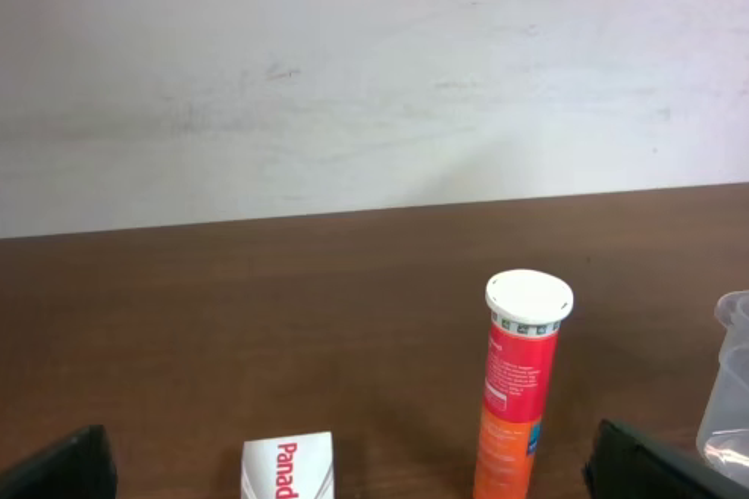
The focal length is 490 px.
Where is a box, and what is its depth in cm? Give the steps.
Location: (285, 463)
Edges: (241, 489), (332, 489)
Apparent size = 332 − 241 = 91 px
Actual size ≈ 4.7 cm
Distance from the camera = focal length × actual size / apparent size = 490 × 4.7 / 91 = 25.3 cm
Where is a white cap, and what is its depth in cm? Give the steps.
Location: (528, 296)
Edges: (487, 297), (572, 297)
Apparent size = 572 − 487 = 85 px
Actual size ≈ 3.4 cm
Distance from the camera = focal length × actual size / apparent size = 490 × 3.4 / 85 = 19.6 cm
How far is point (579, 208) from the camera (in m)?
0.60
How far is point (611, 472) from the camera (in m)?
0.09
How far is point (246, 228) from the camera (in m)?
0.60
